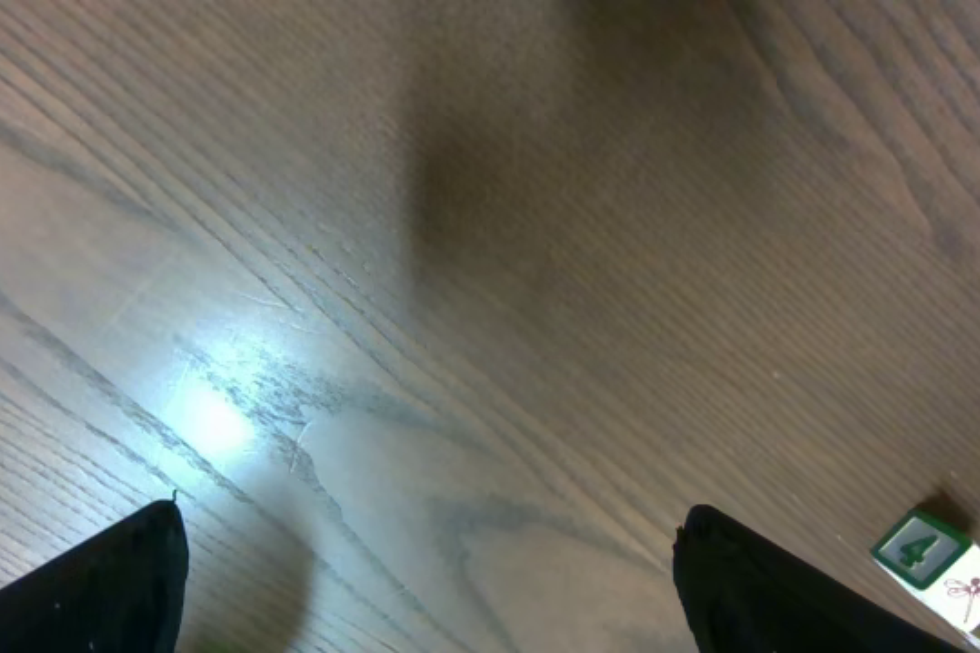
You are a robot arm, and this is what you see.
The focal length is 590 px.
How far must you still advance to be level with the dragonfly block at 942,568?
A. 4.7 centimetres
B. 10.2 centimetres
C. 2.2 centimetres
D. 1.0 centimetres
B
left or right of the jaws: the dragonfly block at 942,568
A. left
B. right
B
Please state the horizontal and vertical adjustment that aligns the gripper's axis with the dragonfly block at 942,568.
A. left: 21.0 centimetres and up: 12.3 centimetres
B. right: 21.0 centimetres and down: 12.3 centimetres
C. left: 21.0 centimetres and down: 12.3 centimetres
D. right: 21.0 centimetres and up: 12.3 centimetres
B
